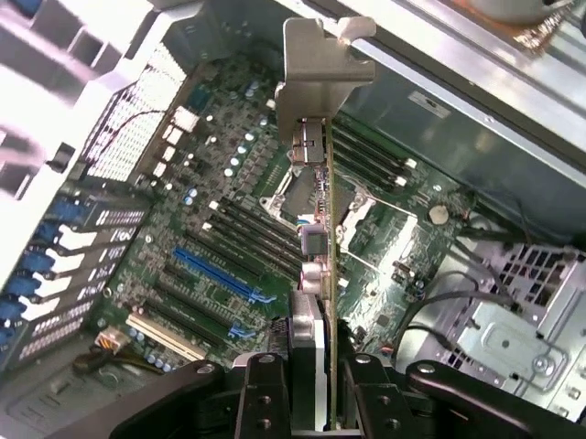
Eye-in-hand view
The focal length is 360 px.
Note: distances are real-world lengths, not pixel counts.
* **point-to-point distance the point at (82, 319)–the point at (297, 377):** 32.1 cm
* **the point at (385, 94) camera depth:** 27.0 cm
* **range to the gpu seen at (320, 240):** 13.7 cm
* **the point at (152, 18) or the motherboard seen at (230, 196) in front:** the point at (152, 18)
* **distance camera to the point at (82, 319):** 35.5 cm
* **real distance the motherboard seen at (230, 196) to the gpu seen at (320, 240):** 24.4 cm
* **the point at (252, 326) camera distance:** 36.9 cm
